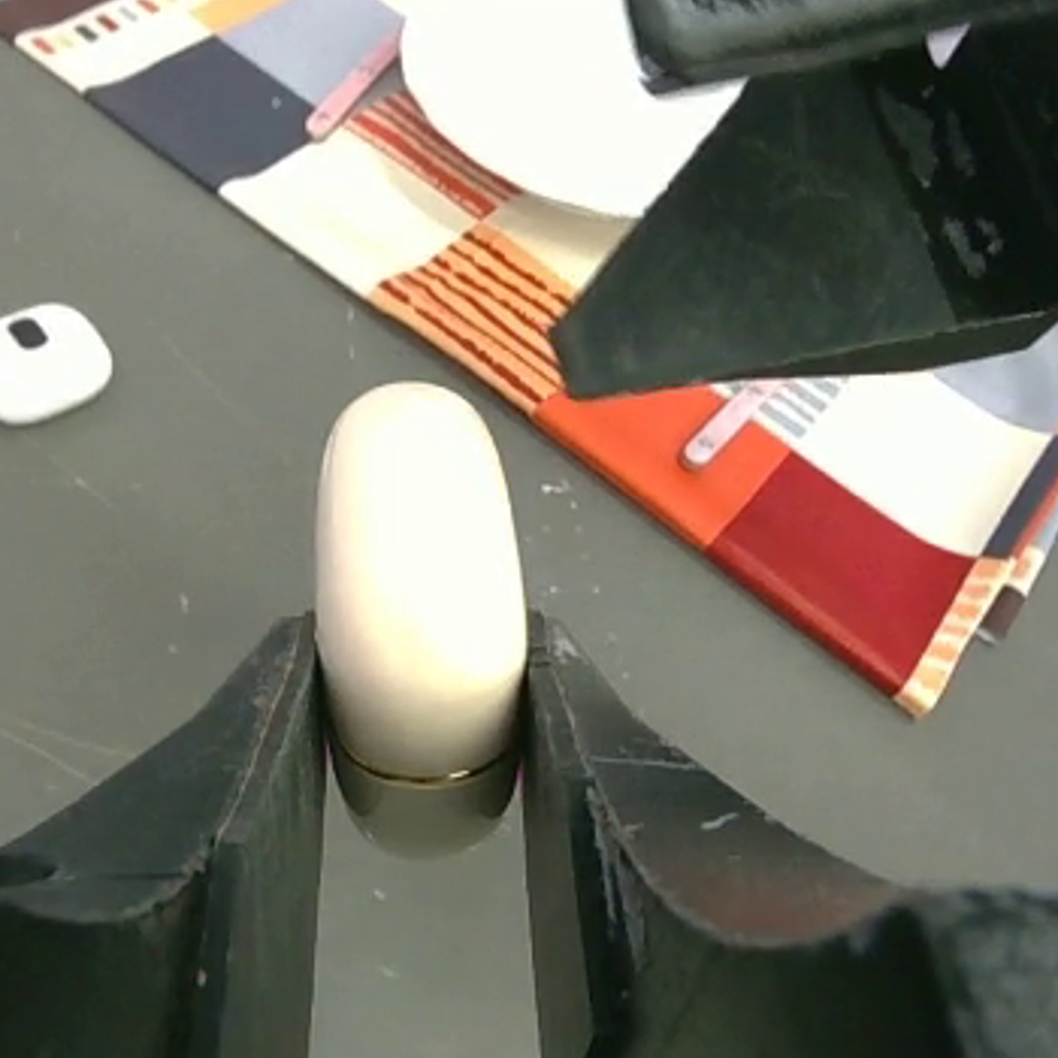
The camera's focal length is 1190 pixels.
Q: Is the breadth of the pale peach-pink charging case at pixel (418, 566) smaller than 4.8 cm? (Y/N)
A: Y
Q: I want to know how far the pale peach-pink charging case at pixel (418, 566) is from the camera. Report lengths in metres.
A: 0.119 m
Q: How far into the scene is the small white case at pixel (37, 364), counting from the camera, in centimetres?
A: 45.0 cm
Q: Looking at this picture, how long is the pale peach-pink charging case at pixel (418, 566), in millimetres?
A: 54 mm
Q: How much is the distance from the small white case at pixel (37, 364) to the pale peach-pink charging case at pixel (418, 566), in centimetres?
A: 36.6 cm
